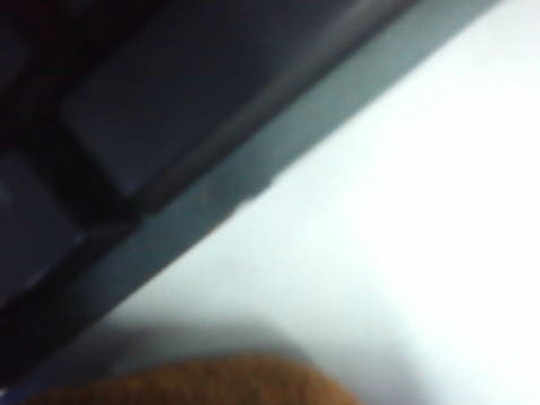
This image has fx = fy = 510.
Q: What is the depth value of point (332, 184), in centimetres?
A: 9.2
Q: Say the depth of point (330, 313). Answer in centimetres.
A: 9.5
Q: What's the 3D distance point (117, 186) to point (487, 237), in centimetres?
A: 6.5
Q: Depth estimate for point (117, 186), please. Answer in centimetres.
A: 6.2
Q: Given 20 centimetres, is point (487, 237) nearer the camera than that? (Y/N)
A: Y
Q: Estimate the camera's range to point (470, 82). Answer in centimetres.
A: 8.9
